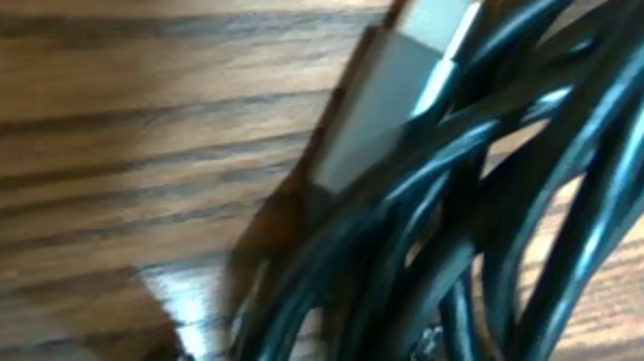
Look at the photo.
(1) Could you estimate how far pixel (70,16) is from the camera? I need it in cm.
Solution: Roughly 7.2 cm.
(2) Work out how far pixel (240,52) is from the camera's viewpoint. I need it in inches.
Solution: Close to 3.2 in.
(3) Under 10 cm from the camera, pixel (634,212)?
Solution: yes
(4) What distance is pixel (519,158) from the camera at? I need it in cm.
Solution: Estimated at 8.7 cm.
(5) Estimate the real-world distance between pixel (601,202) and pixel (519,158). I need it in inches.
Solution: About 0.4 in.
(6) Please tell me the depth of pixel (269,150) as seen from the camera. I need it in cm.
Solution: About 8.7 cm from the camera.
